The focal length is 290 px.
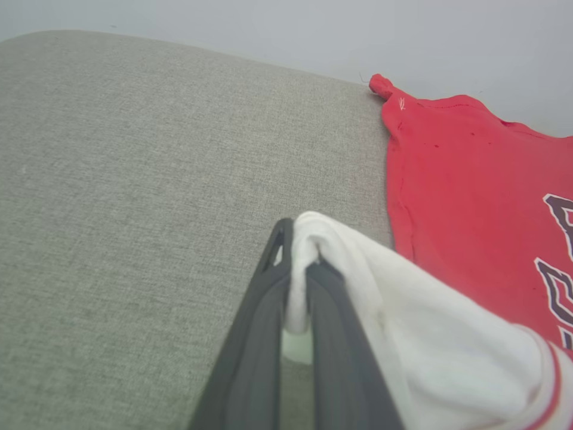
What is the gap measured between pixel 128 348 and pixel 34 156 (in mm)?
145

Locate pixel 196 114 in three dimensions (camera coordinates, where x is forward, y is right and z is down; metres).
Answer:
(0.240, -0.074, -0.082)

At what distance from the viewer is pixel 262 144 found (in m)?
0.225

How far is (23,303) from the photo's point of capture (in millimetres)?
135

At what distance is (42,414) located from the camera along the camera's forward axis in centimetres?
11.3

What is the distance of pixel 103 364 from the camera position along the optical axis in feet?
0.409

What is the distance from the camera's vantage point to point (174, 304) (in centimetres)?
14.2

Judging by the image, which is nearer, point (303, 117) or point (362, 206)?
point (362, 206)

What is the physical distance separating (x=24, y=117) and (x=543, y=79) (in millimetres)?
728

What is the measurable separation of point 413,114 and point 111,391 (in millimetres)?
320

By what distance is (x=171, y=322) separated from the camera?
0.137m

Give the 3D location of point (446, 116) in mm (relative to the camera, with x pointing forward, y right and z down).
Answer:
(309, 178, -110)

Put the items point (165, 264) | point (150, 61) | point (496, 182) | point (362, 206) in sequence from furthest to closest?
point (150, 61)
point (496, 182)
point (362, 206)
point (165, 264)

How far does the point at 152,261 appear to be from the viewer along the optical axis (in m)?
0.154

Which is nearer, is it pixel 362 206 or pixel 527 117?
pixel 362 206

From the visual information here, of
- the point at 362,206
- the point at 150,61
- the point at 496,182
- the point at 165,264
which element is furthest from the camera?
the point at 150,61

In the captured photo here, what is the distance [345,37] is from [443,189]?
38.7 centimetres

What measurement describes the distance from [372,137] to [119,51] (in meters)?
0.284

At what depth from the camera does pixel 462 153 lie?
259mm

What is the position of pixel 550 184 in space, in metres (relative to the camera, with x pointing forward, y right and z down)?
(0.249, 0.246, -0.028)

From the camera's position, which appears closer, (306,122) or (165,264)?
(165,264)

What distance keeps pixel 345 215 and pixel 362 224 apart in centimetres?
1.2

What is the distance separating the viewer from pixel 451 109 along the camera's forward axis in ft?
1.034
